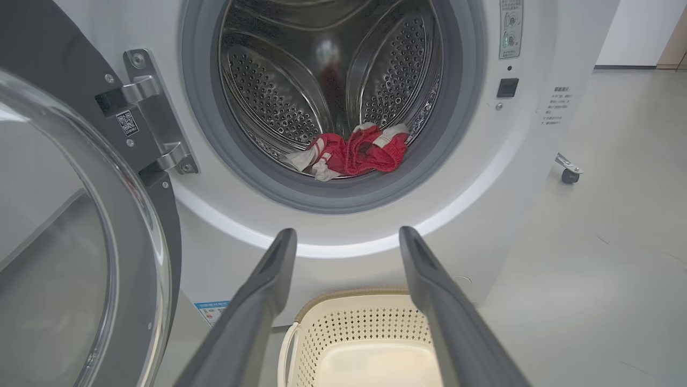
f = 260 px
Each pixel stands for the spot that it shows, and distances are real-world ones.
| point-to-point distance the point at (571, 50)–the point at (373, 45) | 32.3 centimetres |
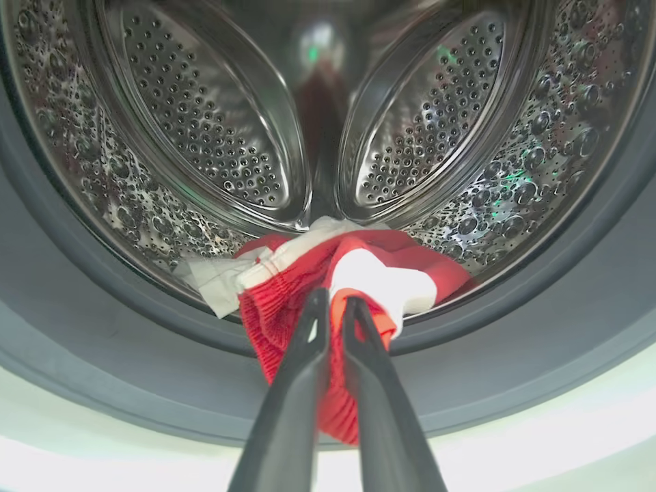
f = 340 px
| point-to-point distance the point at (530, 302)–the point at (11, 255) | 23.2 centimetres |
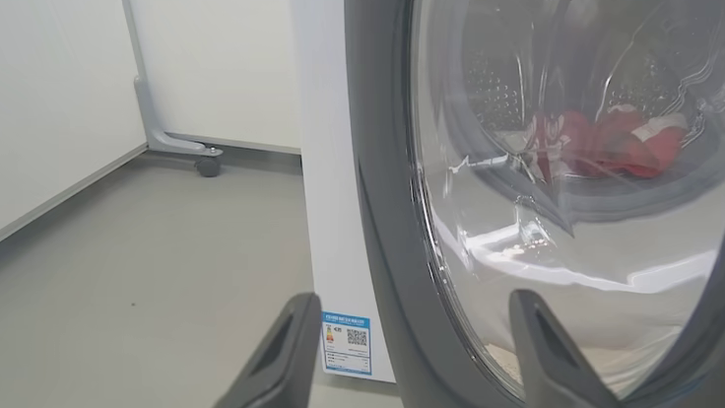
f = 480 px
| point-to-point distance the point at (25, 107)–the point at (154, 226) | 29.7 centimetres |
